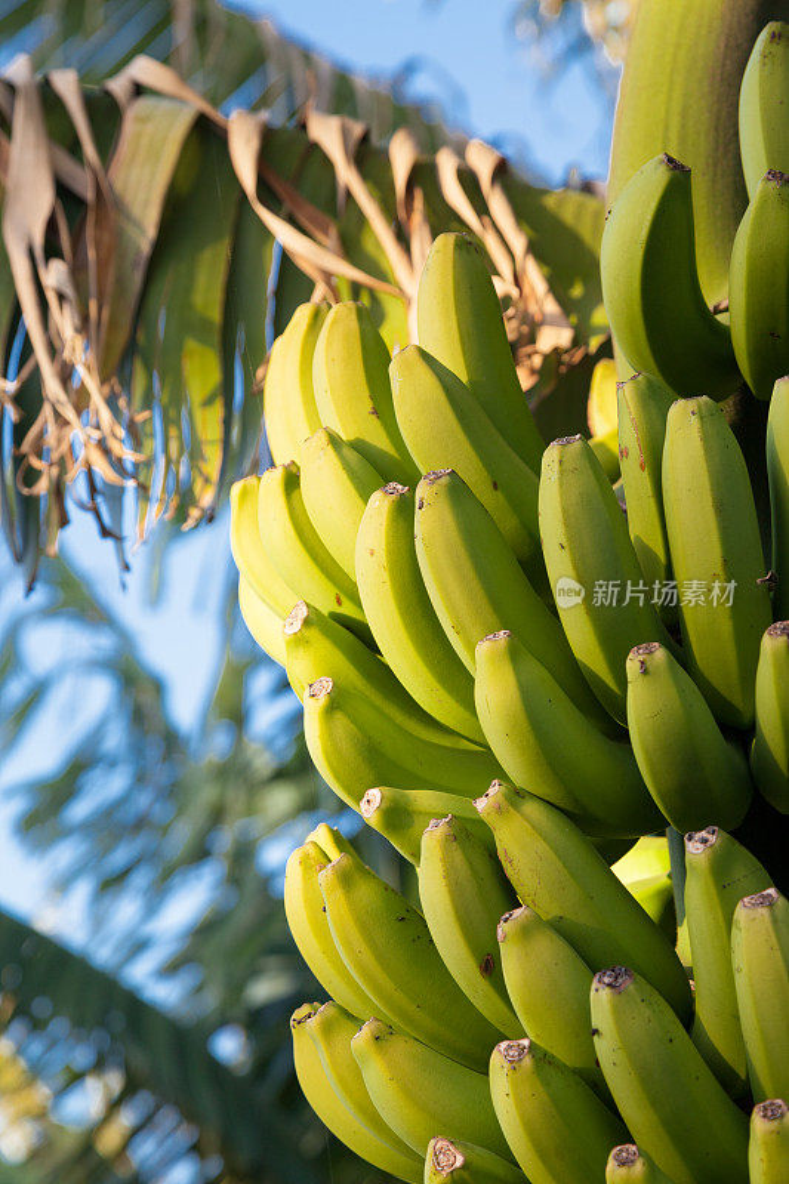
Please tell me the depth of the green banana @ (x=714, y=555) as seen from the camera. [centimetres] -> 71.2 centimetres
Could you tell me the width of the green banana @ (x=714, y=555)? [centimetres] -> 3.5 centimetres
